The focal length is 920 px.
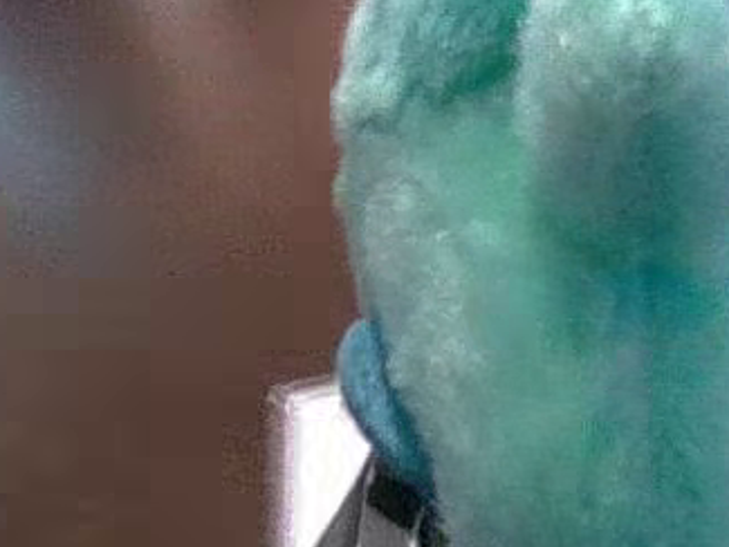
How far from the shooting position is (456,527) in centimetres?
6.7

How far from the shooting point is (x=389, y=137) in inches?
2.85

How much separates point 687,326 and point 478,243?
0.015 metres

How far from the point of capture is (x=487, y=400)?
0.205 ft

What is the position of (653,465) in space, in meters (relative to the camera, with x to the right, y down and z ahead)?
(0.019, 0.013, 0.058)

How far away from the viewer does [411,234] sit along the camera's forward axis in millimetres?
69

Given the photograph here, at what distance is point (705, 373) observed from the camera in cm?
5.8

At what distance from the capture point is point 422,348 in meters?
0.067

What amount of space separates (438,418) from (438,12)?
0.100ft

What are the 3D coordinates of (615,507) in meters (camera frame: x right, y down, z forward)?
(0.017, 0.016, 0.059)

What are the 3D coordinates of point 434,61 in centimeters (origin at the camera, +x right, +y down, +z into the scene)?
(0.5, -1.6, 6.9)

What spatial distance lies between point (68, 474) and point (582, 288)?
0.278 meters

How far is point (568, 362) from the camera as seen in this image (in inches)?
2.34

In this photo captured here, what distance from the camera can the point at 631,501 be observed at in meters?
0.058

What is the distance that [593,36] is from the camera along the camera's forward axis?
0.057m
